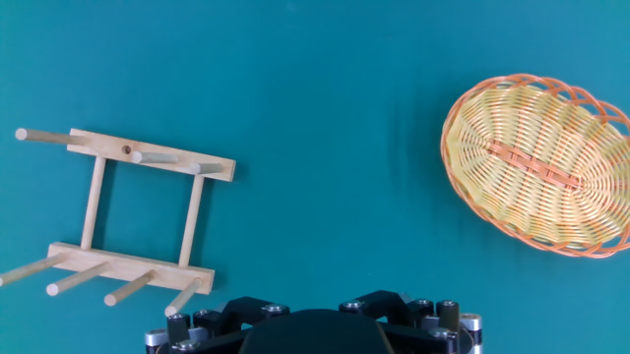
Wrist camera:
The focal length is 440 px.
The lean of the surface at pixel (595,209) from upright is 74 deg.
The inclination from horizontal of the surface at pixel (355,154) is 0 deg.
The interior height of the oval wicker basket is 3 centimeters.
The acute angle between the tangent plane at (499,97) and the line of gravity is 51 deg.
